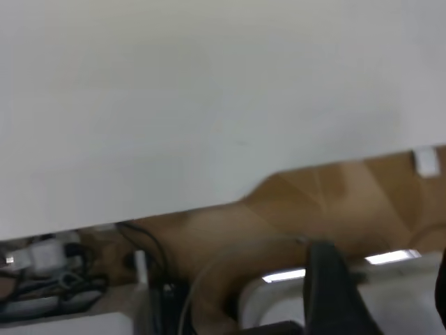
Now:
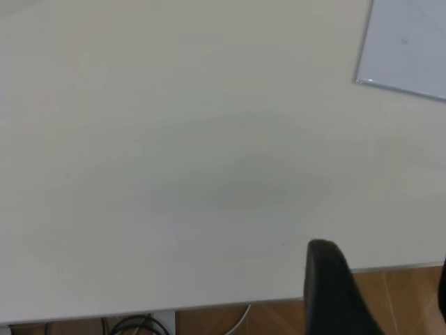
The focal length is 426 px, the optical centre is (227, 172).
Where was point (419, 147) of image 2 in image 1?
[356, 35]
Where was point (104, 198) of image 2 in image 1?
[3, 110]
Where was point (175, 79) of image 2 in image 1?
out of view
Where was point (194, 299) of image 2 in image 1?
[123, 214]
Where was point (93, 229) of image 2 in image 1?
out of view
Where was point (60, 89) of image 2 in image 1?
out of view
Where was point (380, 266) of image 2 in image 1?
[309, 167]
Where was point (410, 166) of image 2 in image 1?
[345, 58]
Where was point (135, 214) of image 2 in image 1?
[44, 127]
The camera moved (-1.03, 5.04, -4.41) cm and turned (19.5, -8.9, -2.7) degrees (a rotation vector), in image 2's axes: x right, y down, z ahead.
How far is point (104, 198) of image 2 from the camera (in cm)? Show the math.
Match in image 1: (3, 110)
Lens distortion: small
Corrected for the turn = (3, 110) rotated by (-19.5, 8.9, 2.7) degrees = (81, 248)
Disparity in y = 248 − 198 = 50 px
Pixels from centre = 248 − 172 = 76 px
Depth = (focal length × move down − pixels from centre × move ahead) ÷ disparity = (426 × 5.04 − 76 × (-4.41)) ÷ 50 = (2147.04 − (-335.16)) ÷ 50 = 2482.2 ÷ 50 = 49.6 cm
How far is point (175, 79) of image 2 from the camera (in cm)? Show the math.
Match in image 1: out of view, so can't triangulate
Depth ≈ 56.2 cm
